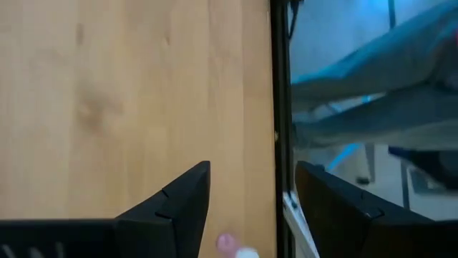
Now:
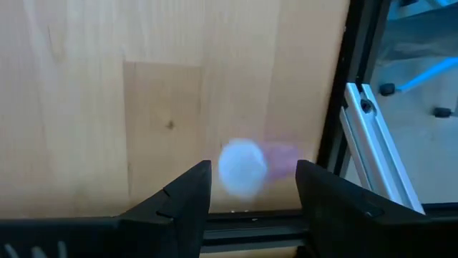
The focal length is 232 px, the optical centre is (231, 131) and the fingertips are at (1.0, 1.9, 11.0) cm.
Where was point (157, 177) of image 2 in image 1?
out of view
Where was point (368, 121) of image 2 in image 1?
[297, 215]
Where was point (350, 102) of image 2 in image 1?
[286, 205]
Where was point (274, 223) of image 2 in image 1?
out of view
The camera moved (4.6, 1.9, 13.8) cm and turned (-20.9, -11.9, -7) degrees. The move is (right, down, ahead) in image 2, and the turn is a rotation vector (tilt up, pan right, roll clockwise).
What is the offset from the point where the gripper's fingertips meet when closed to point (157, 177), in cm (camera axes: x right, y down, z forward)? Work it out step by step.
Match in image 1: out of view, so can't triangulate
Estimated depth ≈ 16.5 cm
Right of the camera = (x - centre x) × depth / focal length = (157 - 231) × 16.5 / 232 = -5.3 cm
Down from the camera = (y - centre y) × depth / focal length = (177 - 131) × 16.5 / 232 = 3.3 cm
Offset = (right, down, depth) - fingertips = (-5.3, 3.3, 16.5) - (1.0, 1.9, 11.0) = (-6.3, 1.4, 5.5) cm
Is that point where the fingertips would close? no
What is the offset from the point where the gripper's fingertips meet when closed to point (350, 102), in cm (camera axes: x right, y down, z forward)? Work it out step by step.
Match in image 1: (286, 205)
Lens distortion: small
Without the rotation = (286, 205) rotated by (20.9, 11.9, 7) degrees = (331, 129)
Shift in y = 129 - 102 = 27 px
Pixels from centre = 129 - 131 = -2 px
Depth = (focal length × move down - pixels from centre × move ahead) / shift = (232 × 1.9 - (-2) × 13.8) / 27 = (440.8 - (-27.6)) / 27 = 468.4 / 27 = 17.3 cm
Right of the camera = (x - centre x) × depth / focal length = (350 - 231) × 17.3 / 232 = 8.9 cm
Down from the camera = (y - centre y) × depth / focal length = (102 - 131) × 17.3 / 232 = -2.2 cm
Offset = (right, down, depth) - fingertips = (8.9, -2.2, 17.3) - (1.0, 1.9, 11.0) = (7.9, -4.1, 6.3) cm
Is that point where the fingertips would close? no
